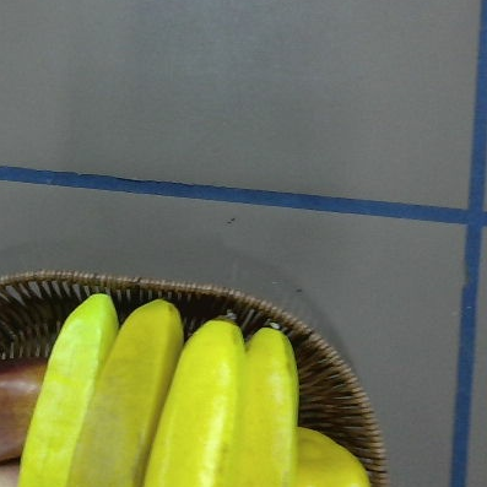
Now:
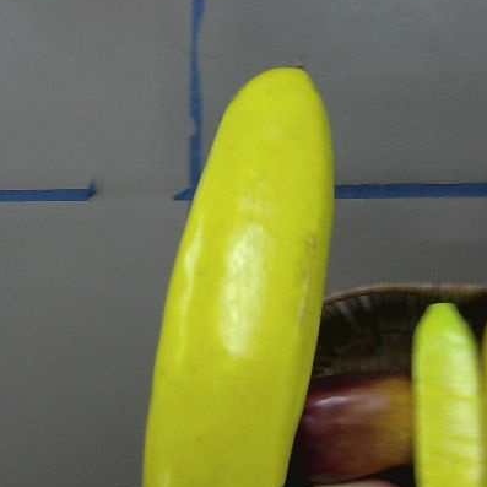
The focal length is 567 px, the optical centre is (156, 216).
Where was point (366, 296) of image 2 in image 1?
[33, 282]
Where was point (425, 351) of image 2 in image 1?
[64, 339]
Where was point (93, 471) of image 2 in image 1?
out of view
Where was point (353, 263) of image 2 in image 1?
[42, 249]
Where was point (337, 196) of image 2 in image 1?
[36, 181]
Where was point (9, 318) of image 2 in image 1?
out of view
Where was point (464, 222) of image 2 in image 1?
[145, 219]
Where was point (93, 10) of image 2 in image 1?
out of view
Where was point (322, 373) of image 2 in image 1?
out of view
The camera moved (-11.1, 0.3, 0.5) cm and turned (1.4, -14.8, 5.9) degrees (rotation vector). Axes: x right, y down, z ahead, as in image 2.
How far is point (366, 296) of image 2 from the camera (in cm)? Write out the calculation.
In image 1: (33, 282)
Lens distortion: small
With the camera's turn undone = (33, 282) rotated by (-1.4, 14.8, -5.9) degrees = (189, 299)
Parallax in x = 189 - 366 = -177 px
Pixels from centre = 189 - 156 = 33 px
Depth = (focal length · move right - pixels from centre · move ahead) / parallax = (567 · (-11.1) - 33 · 0.5) / (-177) = (-6293.7 - 16.5) / (-177) = -6310.2 / (-177) = 35.7 cm
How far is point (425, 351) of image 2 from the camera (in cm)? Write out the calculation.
In image 1: (64, 339)
Lens distortion: small
With the camera's turn undone = (64, 339) rotated by (-1.4, 14.8, -5.9) degrees = (225, 354)
Parallax in x = 225 - 425 = -200 px
Pixels from centre = 225 - 156 = 69 px
Depth = (focal length · move right - pixels from centre · move ahead) / parallax = (567 · (-11.1) - 69 · 0.5) / (-200) = (-6293.7 - 34.5) / (-200) = -6328.2 / (-200) = 31.6 cm
